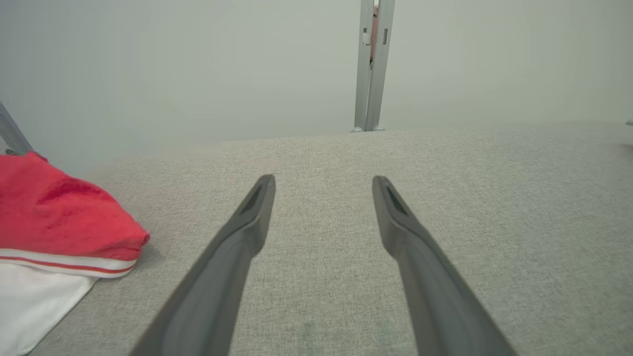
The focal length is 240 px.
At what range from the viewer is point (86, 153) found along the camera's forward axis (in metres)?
0.702

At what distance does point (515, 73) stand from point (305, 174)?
0.724 meters

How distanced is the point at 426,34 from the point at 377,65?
13.5 cm

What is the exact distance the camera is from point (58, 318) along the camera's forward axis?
166 mm

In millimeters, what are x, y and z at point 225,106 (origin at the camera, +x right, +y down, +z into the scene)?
(-246, -174, 654)

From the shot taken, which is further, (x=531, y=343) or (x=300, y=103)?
(x=300, y=103)

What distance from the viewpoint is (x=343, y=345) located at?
153mm

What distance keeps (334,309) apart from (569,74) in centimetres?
95.2

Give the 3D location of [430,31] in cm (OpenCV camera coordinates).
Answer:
(28.3, -34.1, 58.5)

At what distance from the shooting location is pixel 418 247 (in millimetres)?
70

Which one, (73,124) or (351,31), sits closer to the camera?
(351,31)

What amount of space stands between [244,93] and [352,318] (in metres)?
0.605

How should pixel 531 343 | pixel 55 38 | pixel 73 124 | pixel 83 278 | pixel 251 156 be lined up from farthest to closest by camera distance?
1. pixel 73 124
2. pixel 55 38
3. pixel 251 156
4. pixel 83 278
5. pixel 531 343

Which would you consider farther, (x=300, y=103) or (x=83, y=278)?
(x=300, y=103)

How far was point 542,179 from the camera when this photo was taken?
0.279 metres

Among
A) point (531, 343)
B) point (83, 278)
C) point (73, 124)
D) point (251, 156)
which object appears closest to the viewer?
point (531, 343)

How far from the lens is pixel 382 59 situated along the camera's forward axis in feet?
2.028

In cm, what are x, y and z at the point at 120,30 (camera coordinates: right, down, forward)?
(-45.3, -32.3, 53.6)

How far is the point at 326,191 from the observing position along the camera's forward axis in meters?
0.273

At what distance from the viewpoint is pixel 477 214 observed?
23.6 cm

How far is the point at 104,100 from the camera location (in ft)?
2.034

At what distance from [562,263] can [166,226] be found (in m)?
0.360

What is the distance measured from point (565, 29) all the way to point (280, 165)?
838mm
